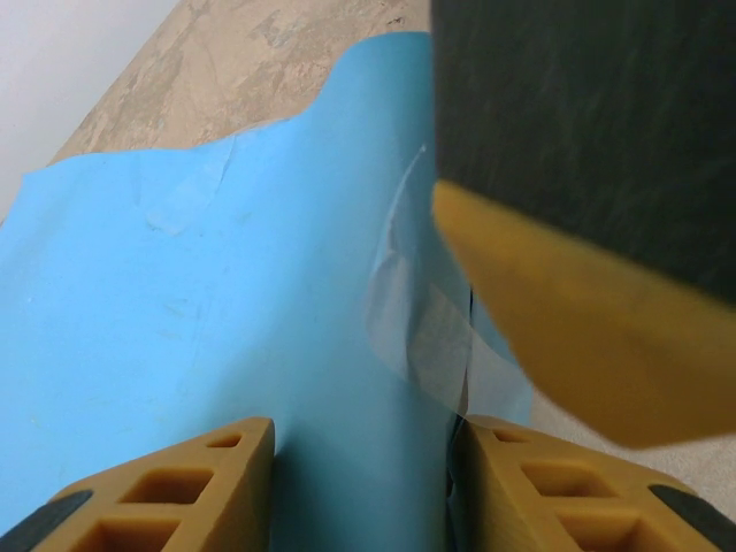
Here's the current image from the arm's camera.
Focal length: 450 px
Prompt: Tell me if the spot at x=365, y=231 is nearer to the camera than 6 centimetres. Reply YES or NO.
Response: NO

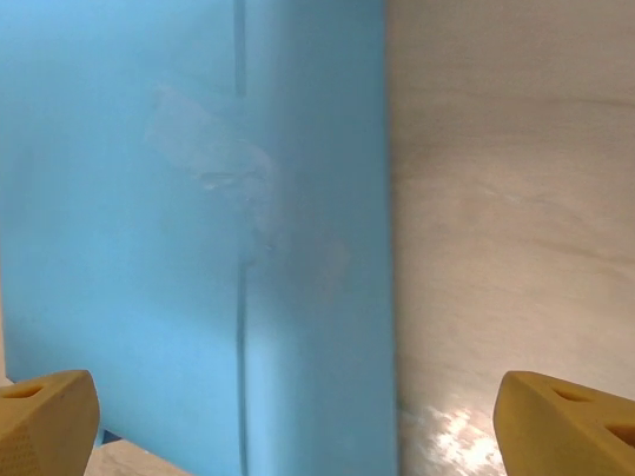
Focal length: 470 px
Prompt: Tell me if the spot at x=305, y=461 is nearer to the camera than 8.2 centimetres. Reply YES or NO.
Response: NO

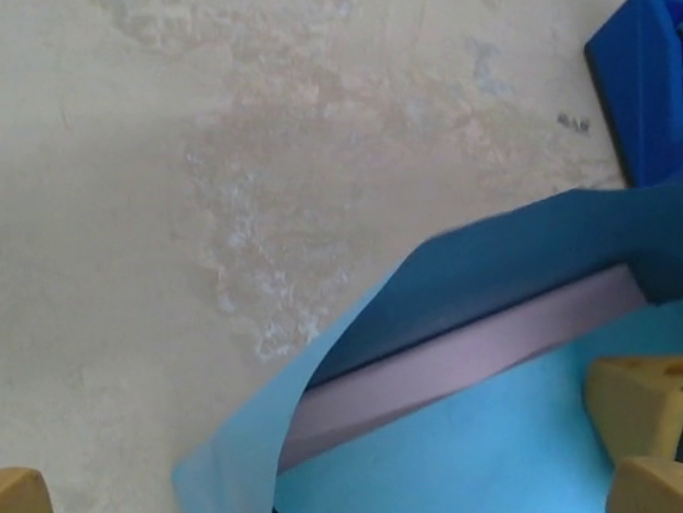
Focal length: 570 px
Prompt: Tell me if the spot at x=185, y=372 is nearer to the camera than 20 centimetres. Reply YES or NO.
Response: NO

